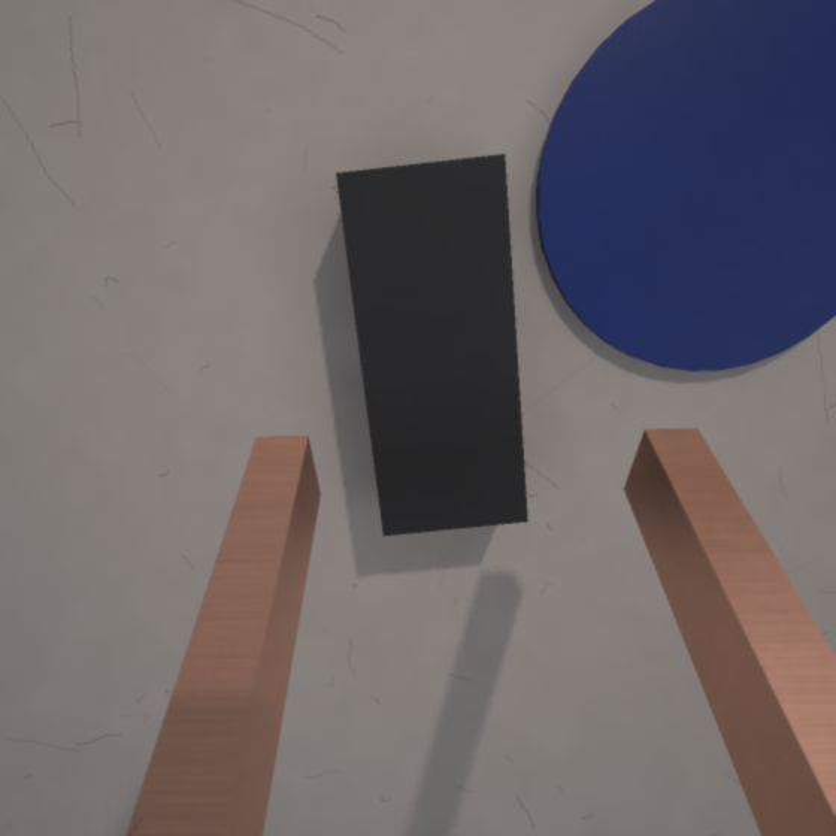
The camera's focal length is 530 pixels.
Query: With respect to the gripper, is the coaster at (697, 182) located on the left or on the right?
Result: right
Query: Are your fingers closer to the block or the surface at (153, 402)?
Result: the block
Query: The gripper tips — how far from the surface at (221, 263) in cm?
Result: 9.2 cm
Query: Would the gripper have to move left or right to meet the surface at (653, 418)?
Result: right
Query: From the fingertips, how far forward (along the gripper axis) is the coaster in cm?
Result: 7.1 cm
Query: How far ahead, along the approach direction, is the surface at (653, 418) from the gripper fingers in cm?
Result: 4.5 cm
